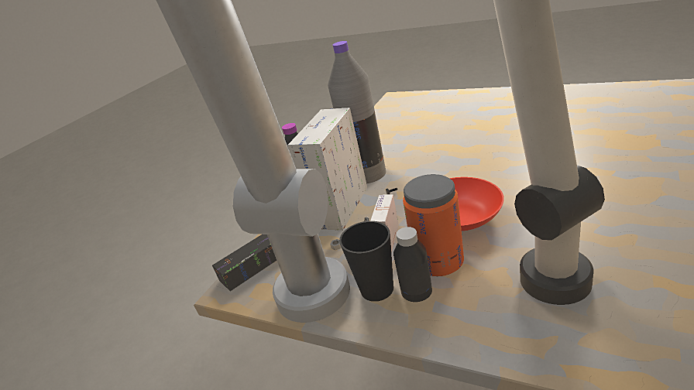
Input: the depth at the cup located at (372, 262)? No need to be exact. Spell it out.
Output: Twenty-six inches.
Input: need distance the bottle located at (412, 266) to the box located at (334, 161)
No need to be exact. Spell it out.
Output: Eleven inches.
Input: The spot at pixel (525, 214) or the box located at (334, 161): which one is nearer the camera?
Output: The spot at pixel (525, 214).
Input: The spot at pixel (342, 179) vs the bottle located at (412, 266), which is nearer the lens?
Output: The bottle located at (412, 266).
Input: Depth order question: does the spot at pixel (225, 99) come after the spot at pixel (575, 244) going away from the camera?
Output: No.
